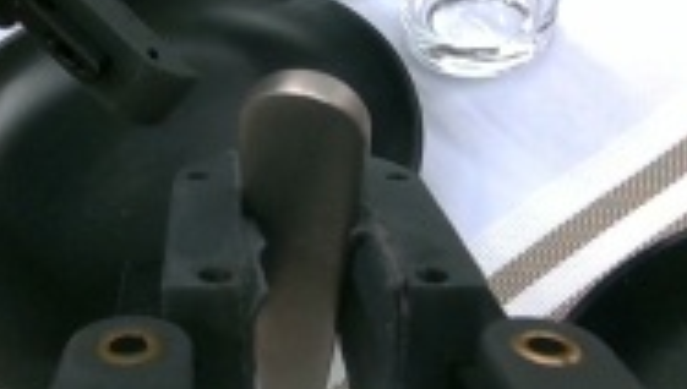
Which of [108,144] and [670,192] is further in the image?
[108,144]

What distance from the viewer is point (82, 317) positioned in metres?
0.266

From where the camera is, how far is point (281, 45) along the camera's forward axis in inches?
13.36

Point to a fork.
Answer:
(299, 284)

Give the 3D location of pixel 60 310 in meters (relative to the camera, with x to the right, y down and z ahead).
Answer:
(-0.099, 0.040, 0.268)

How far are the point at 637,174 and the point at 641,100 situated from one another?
0.128 feet

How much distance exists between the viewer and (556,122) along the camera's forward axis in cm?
32.8

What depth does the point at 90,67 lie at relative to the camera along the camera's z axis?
0.599 feet

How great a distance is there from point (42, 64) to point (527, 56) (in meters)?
0.213

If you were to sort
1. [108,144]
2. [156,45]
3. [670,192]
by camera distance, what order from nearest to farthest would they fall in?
[156,45] → [670,192] → [108,144]

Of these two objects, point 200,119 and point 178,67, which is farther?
point 200,119

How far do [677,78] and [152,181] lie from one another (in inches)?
8.33

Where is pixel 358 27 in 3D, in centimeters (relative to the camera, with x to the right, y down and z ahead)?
(0.5, -6.7, 32.4)

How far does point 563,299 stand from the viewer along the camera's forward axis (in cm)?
27.7

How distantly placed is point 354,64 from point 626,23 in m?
0.124

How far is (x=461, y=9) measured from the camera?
32.2 cm

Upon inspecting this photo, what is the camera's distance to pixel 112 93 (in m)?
0.186

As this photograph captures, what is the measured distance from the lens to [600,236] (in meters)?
0.292
